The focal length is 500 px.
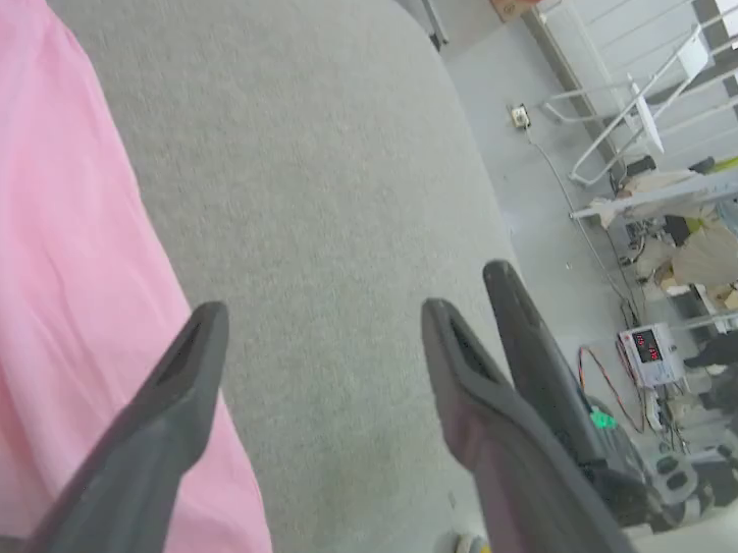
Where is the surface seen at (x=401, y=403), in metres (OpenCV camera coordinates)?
(0.020, 0.085, 0.340)

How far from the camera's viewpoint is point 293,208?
0.937ft

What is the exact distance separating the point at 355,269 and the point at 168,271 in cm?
14.1

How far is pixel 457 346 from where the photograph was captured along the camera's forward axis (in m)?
0.102

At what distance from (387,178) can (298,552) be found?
0.260m

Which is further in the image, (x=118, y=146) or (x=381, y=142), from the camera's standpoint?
(x=381, y=142)

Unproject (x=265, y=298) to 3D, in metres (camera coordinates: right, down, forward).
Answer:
(-0.053, 0.011, 0.253)

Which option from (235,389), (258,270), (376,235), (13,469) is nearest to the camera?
(13,469)

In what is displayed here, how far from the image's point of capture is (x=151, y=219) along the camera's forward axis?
20.5 cm

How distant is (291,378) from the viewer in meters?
0.257

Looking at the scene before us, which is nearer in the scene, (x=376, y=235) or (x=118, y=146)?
(x=118, y=146)

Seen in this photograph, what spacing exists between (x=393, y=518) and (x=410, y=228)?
205 mm

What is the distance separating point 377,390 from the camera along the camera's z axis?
0.320m

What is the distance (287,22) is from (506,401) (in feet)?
1.066

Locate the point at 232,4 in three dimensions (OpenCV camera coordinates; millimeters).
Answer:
(-81, -163, 292)

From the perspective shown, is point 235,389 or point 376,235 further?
point 376,235

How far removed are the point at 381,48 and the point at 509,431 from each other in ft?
1.449

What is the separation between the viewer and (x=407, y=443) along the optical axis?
13.37 inches

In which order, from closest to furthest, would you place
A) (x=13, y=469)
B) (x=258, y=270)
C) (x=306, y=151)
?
1. (x=13, y=469)
2. (x=258, y=270)
3. (x=306, y=151)

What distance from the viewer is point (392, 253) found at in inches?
14.36

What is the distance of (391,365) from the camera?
33.8cm

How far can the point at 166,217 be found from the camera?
21.3 centimetres

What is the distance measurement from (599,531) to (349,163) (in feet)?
1.004
